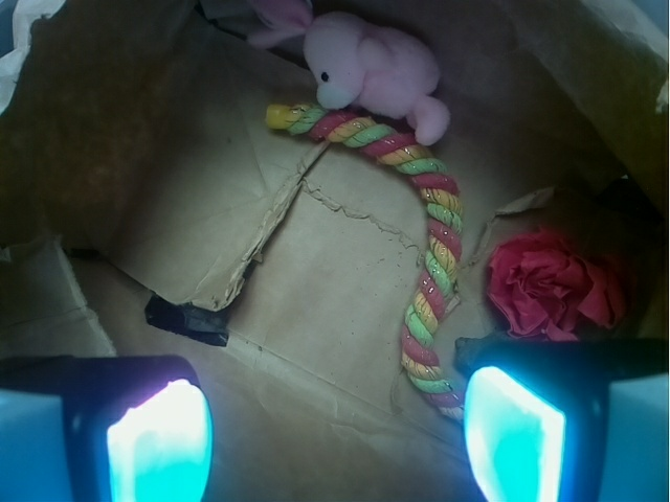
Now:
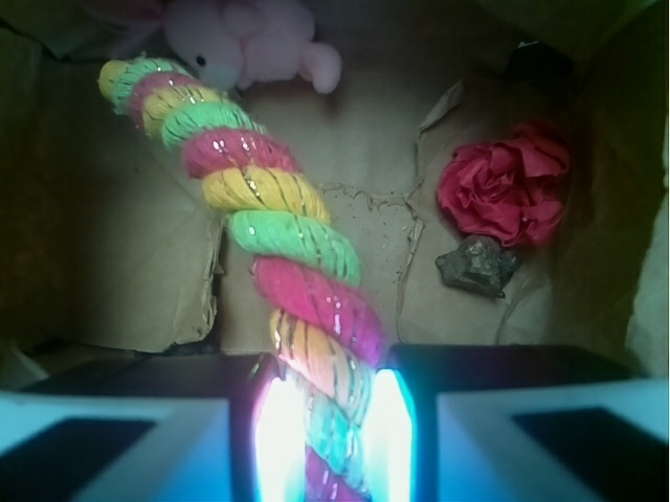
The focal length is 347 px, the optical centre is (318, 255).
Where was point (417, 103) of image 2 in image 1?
[503, 188]
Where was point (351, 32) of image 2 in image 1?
[469, 101]
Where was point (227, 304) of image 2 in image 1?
[251, 291]
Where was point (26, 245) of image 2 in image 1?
[109, 161]
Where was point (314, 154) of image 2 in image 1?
[388, 193]
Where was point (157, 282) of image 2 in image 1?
[201, 243]
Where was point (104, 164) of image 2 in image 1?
[204, 124]
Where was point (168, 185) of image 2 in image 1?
[249, 165]
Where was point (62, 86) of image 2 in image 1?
[200, 43]
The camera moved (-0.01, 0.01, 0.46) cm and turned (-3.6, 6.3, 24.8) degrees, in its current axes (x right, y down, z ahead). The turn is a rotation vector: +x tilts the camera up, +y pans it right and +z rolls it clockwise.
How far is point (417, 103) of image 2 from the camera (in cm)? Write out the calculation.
Same point in image 1: (503, 188)
Lens distortion: small
Corrected for the turn = (503, 188) rotated by (3.6, -6.3, -24.8) degrees = (413, 107)
Shift in x = 413 - 417 = -4 px, too small to triangulate
Depth by eye ≈ 17.4 cm
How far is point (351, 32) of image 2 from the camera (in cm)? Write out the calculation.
Same point in image 1: (469, 101)
Lens distortion: too large to triangulate
Depth by eye ≈ 16.4 cm
